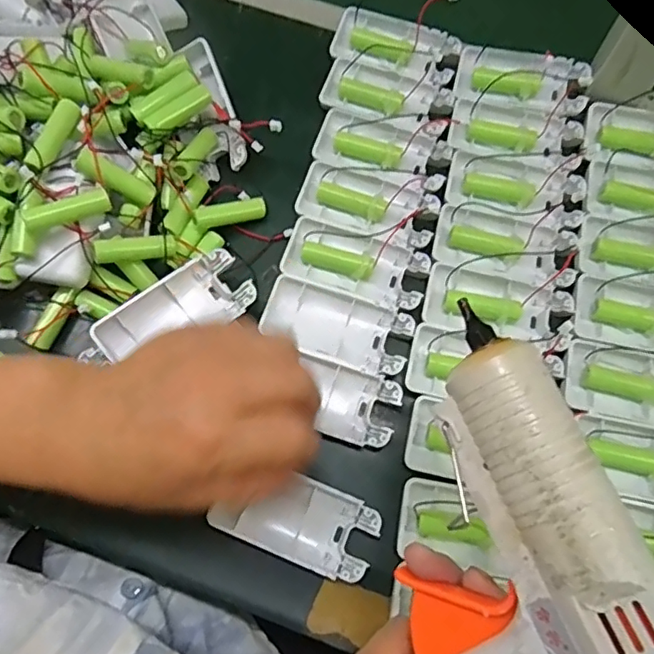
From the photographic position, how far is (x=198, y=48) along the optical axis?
0.39 metres

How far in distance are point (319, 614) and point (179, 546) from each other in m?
0.09

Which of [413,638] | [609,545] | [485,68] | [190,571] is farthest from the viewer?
[485,68]

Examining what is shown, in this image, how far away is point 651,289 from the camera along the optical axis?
0.36m

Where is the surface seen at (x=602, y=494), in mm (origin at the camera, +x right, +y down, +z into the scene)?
(98, 59, 196)

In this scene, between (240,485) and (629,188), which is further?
(629,188)

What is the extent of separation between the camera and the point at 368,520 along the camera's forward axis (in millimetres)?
320

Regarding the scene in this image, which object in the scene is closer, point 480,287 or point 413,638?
point 413,638

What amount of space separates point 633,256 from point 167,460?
32.1 cm

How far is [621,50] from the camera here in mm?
373

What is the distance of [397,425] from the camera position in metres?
0.35

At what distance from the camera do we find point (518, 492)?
0.20 m

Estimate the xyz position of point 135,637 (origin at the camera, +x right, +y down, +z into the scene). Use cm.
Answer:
(-8.3, 13.4, 23.8)

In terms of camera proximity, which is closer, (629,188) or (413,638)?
(413,638)

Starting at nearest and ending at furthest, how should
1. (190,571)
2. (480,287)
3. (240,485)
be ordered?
(240,485), (190,571), (480,287)

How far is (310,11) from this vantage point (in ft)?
1.48

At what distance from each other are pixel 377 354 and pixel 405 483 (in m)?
0.08

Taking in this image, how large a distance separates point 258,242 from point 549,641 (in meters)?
0.28

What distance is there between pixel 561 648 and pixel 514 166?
0.991 ft

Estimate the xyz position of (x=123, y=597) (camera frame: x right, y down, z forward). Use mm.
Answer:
(-128, 171, 349)

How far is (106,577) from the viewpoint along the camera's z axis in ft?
1.20

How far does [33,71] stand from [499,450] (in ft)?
1.15

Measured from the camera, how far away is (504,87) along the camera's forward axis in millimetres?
408
